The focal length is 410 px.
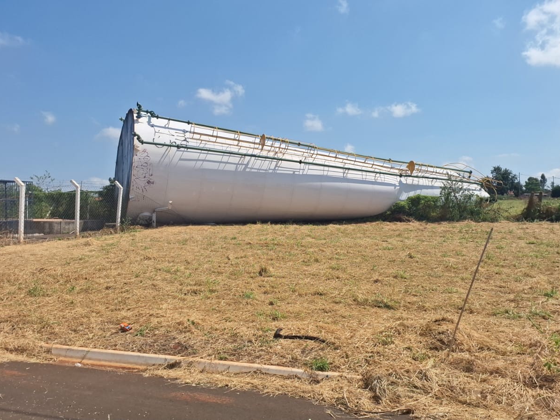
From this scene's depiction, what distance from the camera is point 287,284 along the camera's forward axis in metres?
7.45

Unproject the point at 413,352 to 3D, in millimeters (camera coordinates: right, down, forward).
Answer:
(1449, 1545, 4458)

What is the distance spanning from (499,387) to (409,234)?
37.5 feet

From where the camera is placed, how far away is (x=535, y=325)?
5146 millimetres

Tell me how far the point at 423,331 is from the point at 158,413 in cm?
312

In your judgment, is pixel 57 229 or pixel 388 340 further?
pixel 57 229

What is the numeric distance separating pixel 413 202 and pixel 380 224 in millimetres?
3214

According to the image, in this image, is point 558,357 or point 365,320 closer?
point 558,357

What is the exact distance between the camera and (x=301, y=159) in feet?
61.3

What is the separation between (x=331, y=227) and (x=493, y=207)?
10.5 metres

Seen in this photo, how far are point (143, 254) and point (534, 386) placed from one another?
8028 mm

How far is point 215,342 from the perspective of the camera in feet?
16.2

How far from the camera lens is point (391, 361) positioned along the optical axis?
14.0 feet

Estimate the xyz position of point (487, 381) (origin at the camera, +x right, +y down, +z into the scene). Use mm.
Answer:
(1971, 1628, 3890)

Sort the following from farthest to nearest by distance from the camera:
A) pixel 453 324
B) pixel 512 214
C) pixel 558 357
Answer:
pixel 512 214 > pixel 453 324 > pixel 558 357

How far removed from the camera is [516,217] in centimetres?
2166

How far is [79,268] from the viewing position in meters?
8.13

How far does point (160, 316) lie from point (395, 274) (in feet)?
15.0

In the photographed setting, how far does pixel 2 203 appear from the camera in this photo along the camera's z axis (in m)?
14.5

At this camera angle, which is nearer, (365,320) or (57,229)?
(365,320)

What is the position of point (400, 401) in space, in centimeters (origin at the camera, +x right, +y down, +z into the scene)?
(108, 172, 369)

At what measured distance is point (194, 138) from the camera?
53.9 feet

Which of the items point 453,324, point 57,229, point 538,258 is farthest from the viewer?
point 57,229
